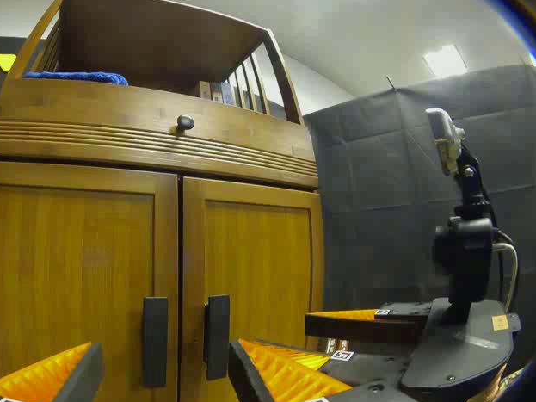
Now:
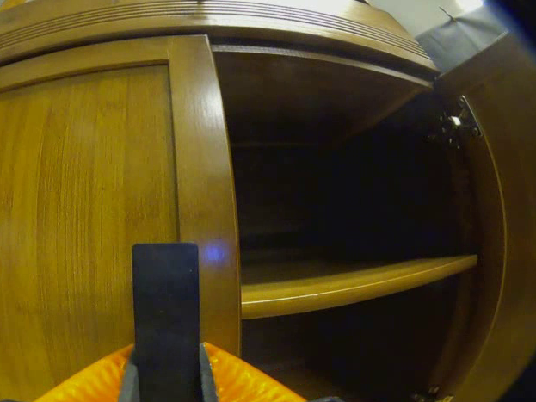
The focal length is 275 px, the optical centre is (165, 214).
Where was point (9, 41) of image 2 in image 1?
[43, 135]
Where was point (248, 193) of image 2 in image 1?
hidden
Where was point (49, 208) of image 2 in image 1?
[88, 273]
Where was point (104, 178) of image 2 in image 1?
[119, 261]
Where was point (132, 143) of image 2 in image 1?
[133, 244]
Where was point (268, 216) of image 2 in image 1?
hidden
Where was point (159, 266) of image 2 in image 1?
[153, 305]
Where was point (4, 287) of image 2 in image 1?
[58, 312]
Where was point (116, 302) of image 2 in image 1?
[122, 317]
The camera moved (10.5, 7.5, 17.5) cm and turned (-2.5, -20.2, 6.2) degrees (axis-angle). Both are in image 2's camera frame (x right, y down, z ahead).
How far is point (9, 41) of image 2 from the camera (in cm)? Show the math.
In image 1: (43, 135)
Lens distortion: too large to triangulate
Depth by eye ~ 19.3 cm
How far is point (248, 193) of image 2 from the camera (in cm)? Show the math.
In image 1: hidden, so can't triangulate
Depth by eye ~ 51.7 cm
